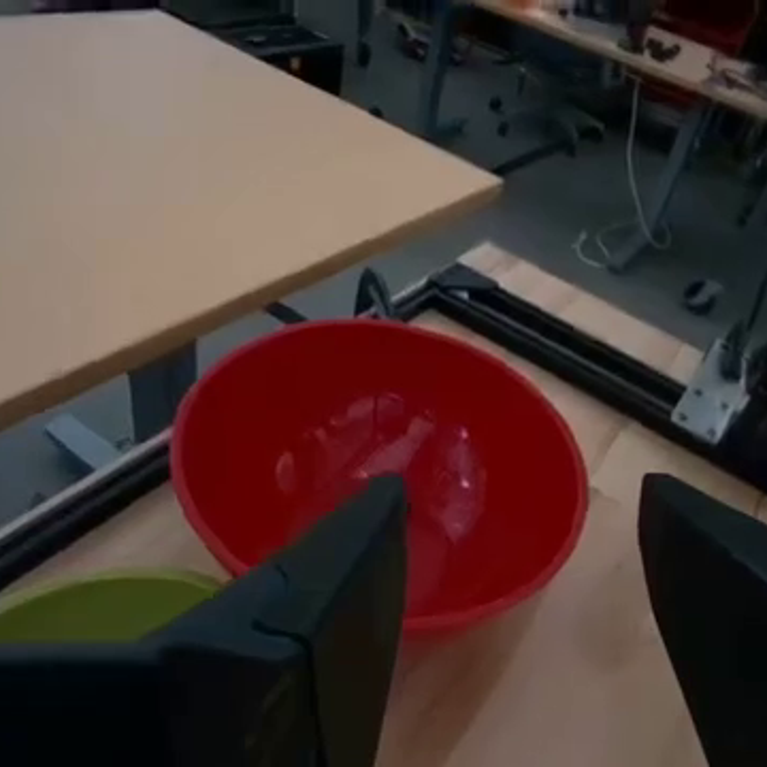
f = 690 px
the yellow-green bowl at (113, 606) depth value	35.2 cm
left or right from the gripper to the yellow-green bowl	Left
TCP vertical move in camera frame for the yellow-green bowl	Down
